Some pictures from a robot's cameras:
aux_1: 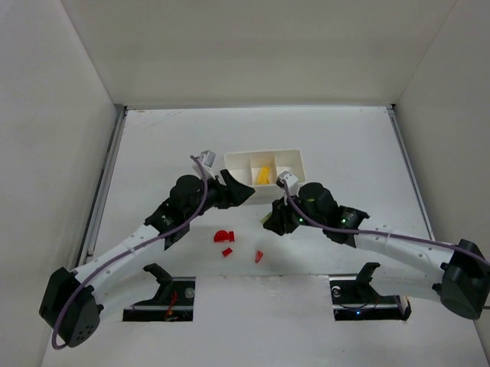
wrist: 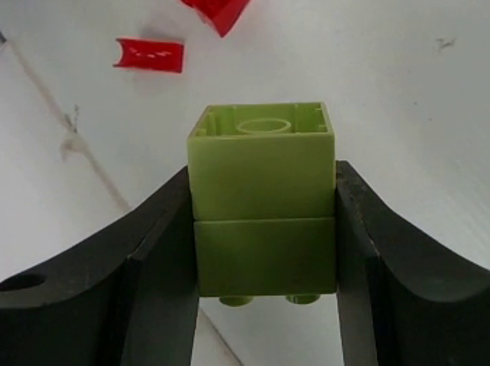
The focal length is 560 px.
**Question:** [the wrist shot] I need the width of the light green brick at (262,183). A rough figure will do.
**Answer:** roughly 3 centimeters

